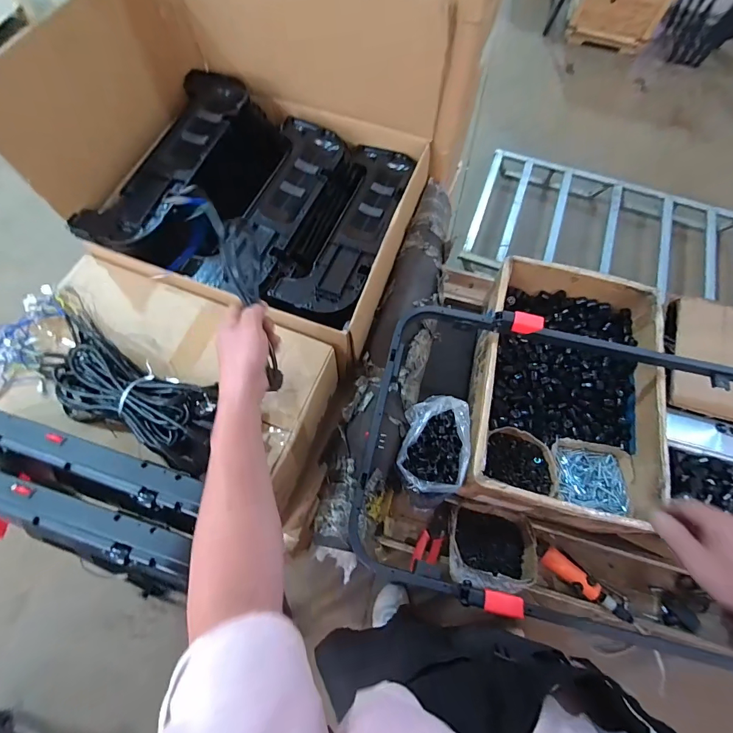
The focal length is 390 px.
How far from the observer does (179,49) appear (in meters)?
0.833

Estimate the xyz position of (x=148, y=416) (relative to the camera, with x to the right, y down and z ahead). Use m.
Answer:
(-0.335, 0.076, 0.598)

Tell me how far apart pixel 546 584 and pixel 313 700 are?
0.706 m

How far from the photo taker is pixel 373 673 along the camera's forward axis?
562 mm

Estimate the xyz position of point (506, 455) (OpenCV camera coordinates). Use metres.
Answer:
(0.298, 0.189, 0.831)

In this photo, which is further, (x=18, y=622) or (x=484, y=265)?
(x=484, y=265)

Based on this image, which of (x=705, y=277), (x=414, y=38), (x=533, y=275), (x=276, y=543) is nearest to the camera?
(x=276, y=543)

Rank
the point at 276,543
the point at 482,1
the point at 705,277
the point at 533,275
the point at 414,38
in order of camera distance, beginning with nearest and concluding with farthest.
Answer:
the point at 276,543 < the point at 482,1 < the point at 414,38 < the point at 533,275 < the point at 705,277

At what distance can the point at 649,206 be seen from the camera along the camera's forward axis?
83.15 inches

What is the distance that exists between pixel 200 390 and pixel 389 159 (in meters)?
0.701

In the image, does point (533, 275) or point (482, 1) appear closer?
point (482, 1)

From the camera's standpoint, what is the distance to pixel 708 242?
1912 mm

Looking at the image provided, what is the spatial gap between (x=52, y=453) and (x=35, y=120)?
1.716ft

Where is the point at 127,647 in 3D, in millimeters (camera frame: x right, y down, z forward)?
(-823, 967, 1340)

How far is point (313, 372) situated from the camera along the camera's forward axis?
0.689m

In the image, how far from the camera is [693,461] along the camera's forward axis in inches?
32.62

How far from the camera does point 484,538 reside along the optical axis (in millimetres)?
798

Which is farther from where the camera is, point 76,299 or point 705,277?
point 705,277

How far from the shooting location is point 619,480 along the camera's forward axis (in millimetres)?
795

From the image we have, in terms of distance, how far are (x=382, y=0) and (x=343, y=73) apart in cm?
16.0

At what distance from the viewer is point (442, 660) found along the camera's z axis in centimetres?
47.3

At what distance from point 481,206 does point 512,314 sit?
4.558ft

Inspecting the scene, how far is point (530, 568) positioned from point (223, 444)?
662 mm
